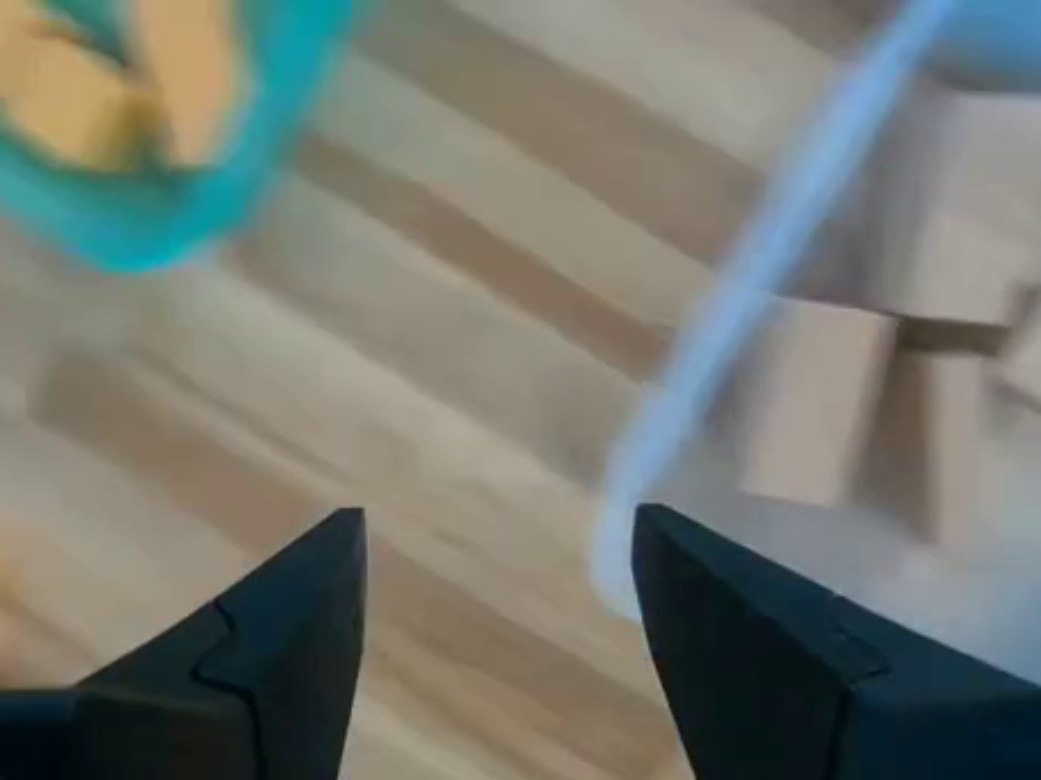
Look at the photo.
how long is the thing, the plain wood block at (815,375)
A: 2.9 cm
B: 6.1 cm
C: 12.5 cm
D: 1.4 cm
B
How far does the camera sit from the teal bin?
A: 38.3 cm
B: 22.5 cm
B
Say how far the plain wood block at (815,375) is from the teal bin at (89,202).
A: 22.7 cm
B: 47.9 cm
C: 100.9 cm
A
